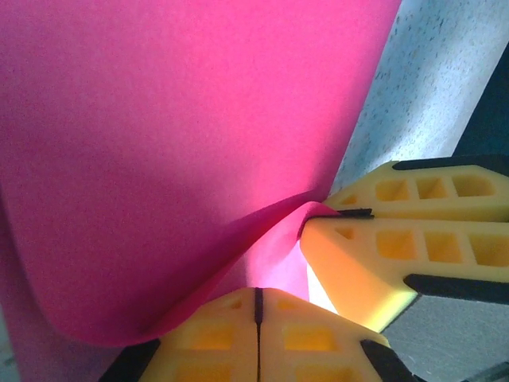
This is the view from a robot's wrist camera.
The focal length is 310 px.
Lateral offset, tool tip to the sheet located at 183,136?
left: 13 millimeters

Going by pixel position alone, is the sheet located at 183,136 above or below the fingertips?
above

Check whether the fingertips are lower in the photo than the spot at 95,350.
no

